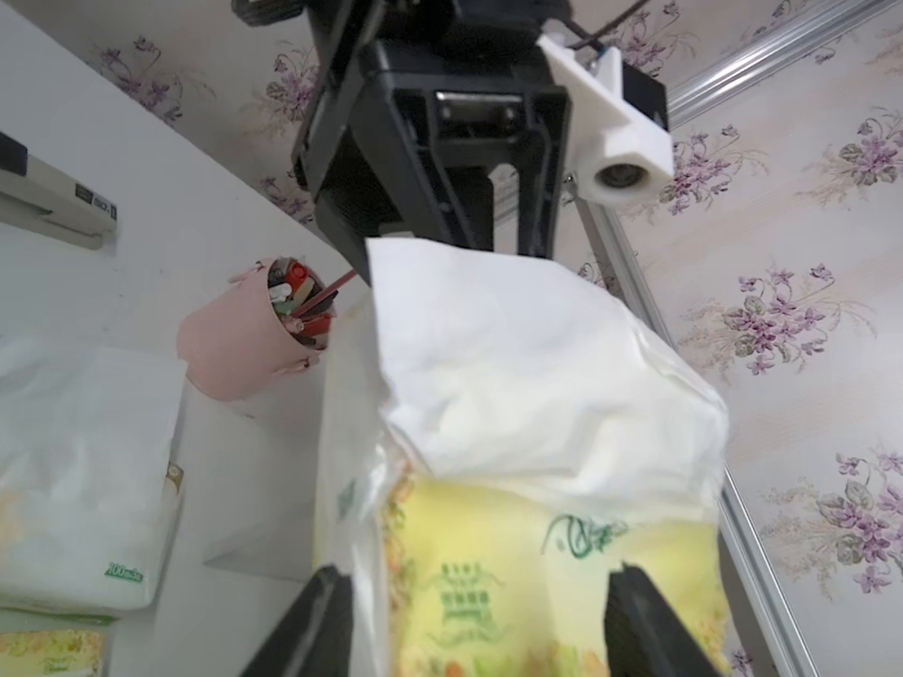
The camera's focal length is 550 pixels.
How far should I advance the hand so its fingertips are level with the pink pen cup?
Roughly 0.355 metres
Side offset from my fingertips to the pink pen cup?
Left by 0.207 metres
